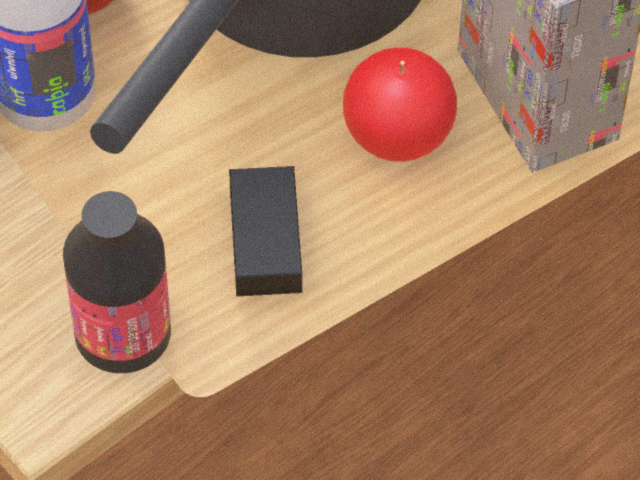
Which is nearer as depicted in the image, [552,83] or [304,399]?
[552,83]

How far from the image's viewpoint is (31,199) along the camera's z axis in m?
1.486

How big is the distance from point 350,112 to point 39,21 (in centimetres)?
19.2

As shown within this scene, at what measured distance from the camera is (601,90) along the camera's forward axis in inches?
57.31

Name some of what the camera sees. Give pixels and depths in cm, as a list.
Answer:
- box (265,231): 144.8 cm

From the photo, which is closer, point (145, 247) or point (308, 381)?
point (145, 247)

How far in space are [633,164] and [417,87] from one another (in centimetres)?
83.5

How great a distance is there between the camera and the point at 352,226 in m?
1.478

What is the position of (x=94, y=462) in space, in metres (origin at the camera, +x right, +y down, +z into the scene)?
(-0.190, 0.187, 2.090)

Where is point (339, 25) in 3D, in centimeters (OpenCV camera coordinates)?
(1.2, -13.1, 152.1)

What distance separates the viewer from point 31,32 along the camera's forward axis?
1.430 m

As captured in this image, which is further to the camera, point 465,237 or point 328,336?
point 328,336

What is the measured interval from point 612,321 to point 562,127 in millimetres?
721

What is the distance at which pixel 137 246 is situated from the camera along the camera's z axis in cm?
134.5

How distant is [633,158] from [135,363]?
0.945m

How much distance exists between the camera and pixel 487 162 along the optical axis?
1503mm

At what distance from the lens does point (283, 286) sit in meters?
1.444

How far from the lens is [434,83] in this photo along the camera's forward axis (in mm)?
1463
